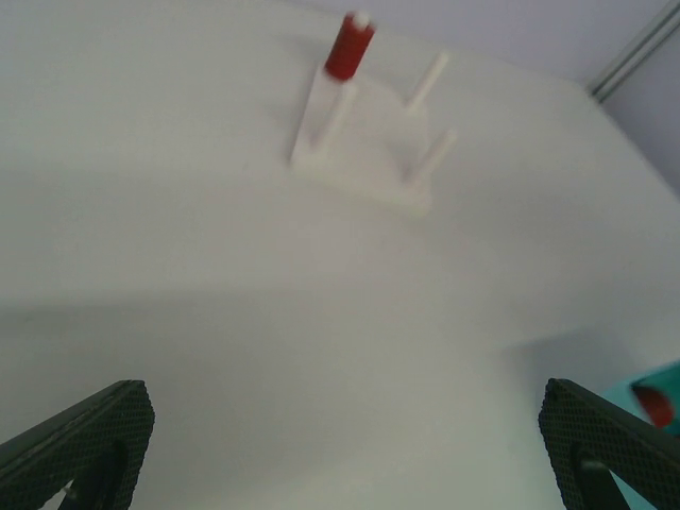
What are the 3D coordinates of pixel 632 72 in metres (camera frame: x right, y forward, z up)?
(0.488, 0.684, 0.310)

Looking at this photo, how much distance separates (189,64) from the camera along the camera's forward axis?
1.117 feet

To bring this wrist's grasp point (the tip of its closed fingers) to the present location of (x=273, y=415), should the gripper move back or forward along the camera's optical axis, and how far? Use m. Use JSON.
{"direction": "forward", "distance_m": 0.119}

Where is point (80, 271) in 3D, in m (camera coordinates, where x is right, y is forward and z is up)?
(-0.135, 0.216, -0.006)

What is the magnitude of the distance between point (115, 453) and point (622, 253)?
1.678ft

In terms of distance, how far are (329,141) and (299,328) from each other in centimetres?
14.5

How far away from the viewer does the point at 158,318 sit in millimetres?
218

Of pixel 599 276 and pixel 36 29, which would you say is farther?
pixel 599 276

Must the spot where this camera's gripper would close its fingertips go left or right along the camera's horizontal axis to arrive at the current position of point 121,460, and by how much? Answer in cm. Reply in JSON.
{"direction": "left", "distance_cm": 4.6}

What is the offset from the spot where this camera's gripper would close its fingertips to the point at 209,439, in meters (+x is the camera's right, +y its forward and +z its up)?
(-0.062, 0.101, -0.051)

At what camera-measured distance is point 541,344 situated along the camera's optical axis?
12.63 inches

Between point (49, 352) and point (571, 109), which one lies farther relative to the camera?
point (571, 109)

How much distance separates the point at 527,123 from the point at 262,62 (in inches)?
13.84

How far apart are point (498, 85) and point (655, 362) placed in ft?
1.29

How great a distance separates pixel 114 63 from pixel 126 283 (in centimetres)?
18.9

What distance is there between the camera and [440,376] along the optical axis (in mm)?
267

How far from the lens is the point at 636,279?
43.1 centimetres

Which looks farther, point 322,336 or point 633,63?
point 633,63

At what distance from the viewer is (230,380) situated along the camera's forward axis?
21.5 cm

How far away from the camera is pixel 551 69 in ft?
2.21

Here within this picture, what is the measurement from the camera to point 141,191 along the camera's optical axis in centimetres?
25.7

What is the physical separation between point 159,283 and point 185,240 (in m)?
0.03

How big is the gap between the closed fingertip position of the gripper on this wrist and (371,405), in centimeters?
15.2

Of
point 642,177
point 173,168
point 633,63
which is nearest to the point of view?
point 173,168

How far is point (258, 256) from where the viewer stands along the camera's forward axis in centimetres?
26.4

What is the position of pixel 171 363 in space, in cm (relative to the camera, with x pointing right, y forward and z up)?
(-8.4, 20.8, -5.2)

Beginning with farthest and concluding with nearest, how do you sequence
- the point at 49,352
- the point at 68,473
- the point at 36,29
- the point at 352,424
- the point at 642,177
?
1. the point at 642,177
2. the point at 36,29
3. the point at 352,424
4. the point at 49,352
5. the point at 68,473
